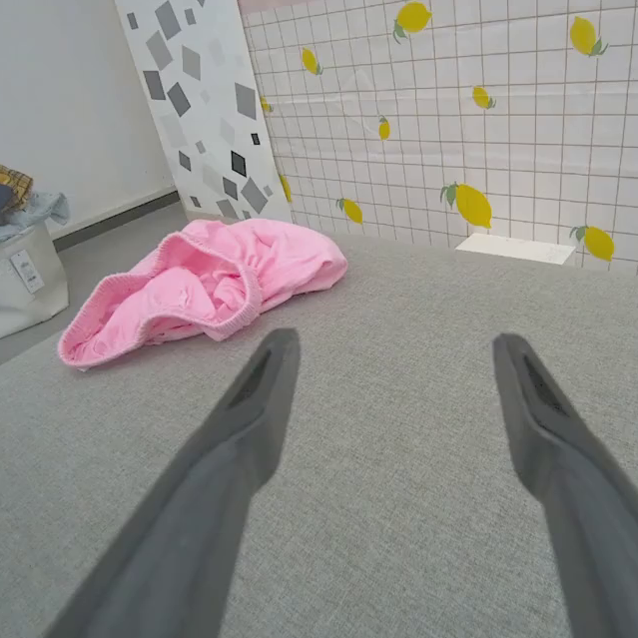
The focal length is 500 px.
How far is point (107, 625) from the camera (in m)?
0.05
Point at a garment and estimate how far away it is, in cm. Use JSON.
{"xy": [210, 287], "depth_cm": 41.8}
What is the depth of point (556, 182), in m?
0.89
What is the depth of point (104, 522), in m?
0.27
